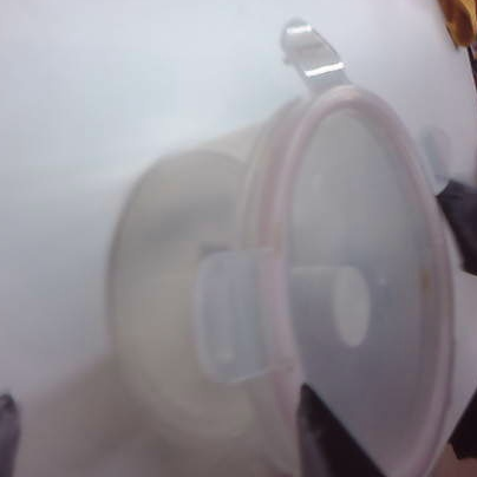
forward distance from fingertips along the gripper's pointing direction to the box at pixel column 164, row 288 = 120 millimeters
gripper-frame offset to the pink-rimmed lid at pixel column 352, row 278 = 68 millimeters to the right, then 58 millimeters down, then 113 millimeters forward
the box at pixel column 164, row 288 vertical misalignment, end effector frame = 70 millimeters down
